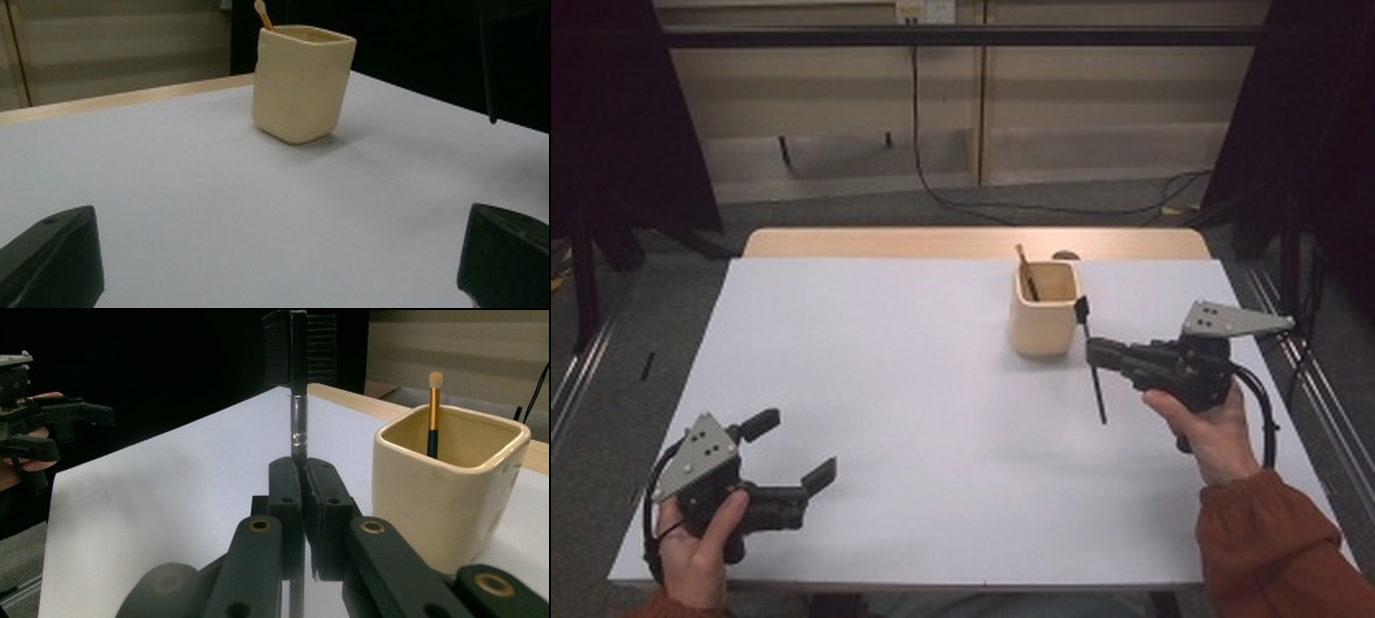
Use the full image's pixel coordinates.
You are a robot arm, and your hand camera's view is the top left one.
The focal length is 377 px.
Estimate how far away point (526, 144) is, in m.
0.48
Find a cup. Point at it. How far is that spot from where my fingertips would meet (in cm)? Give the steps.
Where the fingertips would meet: at (274, 218), depth ≈ 11.4 cm
Cup: at (301, 84), depth ≈ 37.4 cm
Forward = object depth − fingertip depth = 37.4 − 11.4 = 26.0 cm
Right of the fingertips ≈ 4.9 cm
Down from the fingertips ≈ -11.7 cm
Straight-line distance = √(forward² + right² + down²) = √(26.0² + 4.9² + (-11.7)²) = 28.9 cm
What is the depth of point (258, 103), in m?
0.42
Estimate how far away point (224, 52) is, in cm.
193.2
